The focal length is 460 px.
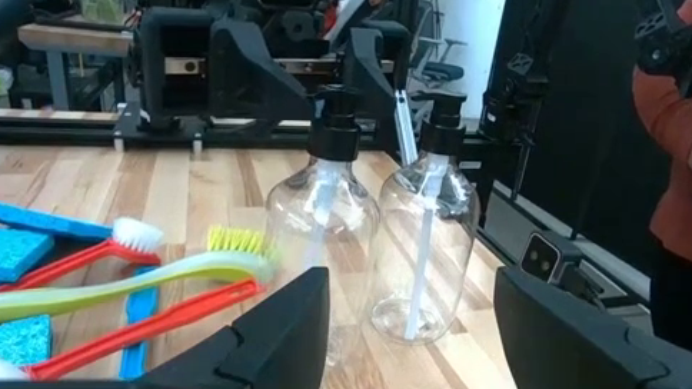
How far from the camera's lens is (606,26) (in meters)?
2.304

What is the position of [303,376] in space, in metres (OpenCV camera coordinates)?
(-0.007, 0.033, 0.082)

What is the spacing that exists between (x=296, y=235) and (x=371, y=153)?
532 mm

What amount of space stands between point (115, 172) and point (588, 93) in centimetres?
248.6

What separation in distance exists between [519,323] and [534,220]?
2.934 meters

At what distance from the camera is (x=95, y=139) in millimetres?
703

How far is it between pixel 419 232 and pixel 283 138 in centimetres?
50.1

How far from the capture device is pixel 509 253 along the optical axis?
50.7 cm

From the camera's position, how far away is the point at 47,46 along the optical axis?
1.828m

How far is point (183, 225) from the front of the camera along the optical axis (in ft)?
1.662

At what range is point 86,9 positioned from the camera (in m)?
2.191

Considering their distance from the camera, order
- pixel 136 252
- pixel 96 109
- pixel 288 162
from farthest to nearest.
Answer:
pixel 96 109 → pixel 288 162 → pixel 136 252

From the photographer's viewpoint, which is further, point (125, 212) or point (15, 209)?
point (125, 212)

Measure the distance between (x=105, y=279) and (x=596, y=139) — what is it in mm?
2555

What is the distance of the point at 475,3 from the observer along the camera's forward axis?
4308 mm

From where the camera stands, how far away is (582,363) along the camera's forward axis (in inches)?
2.67

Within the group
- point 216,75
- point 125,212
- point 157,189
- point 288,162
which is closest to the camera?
point 216,75

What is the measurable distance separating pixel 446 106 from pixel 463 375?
7.63 inches

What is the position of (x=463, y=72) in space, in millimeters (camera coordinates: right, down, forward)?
(1170, -1204, 4557)

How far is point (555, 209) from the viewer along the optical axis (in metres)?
2.727

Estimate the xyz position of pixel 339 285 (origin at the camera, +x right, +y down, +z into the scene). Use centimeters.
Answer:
(-0.4, 5.9, 30.0)

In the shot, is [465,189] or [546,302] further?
[465,189]

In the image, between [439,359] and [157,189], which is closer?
[439,359]
